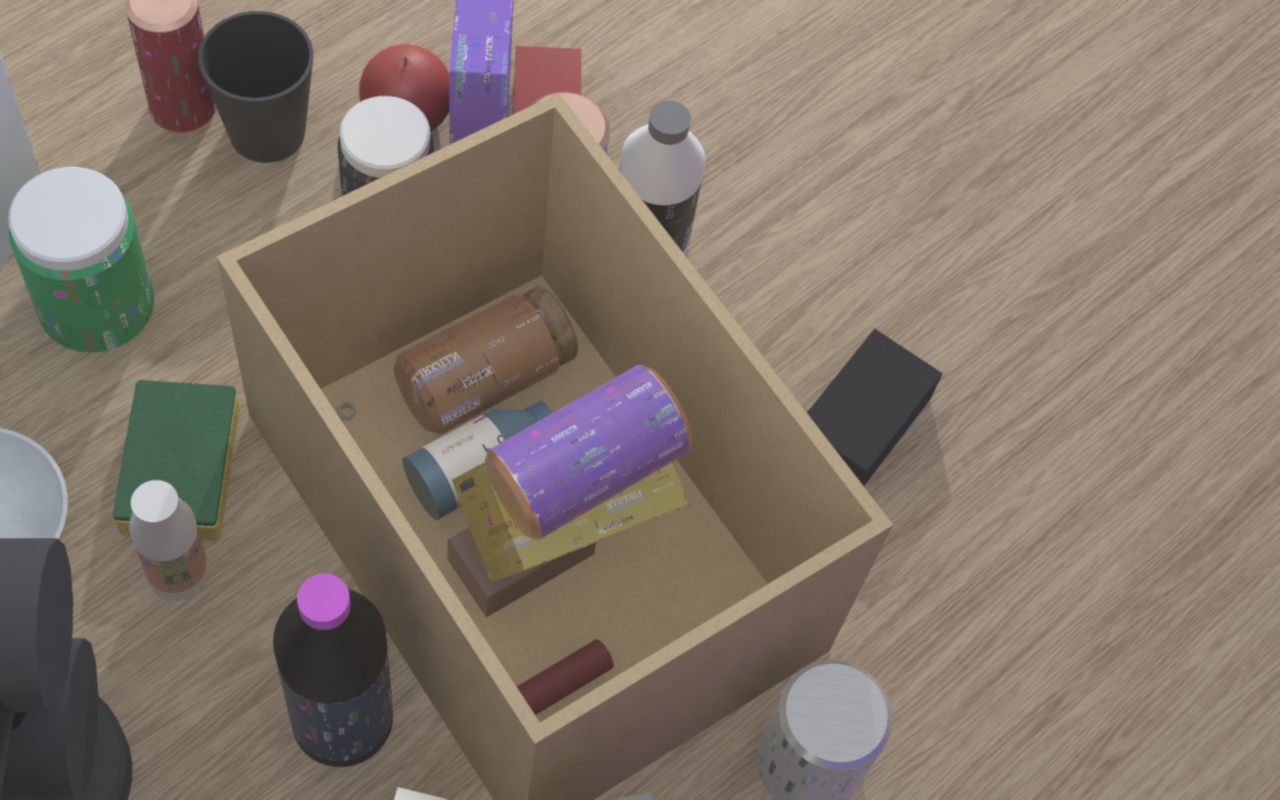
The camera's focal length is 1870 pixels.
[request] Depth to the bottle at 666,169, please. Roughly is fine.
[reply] 1.4 m, roughly.
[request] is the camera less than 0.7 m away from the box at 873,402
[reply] Nope.
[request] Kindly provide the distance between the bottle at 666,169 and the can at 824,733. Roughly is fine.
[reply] They're about 0.4 m apart.
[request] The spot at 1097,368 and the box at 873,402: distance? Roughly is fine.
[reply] About 0.2 m.
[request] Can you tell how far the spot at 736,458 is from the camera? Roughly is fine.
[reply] About 1.3 m from the camera.
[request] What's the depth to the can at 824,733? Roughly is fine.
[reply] Roughly 1.2 m.
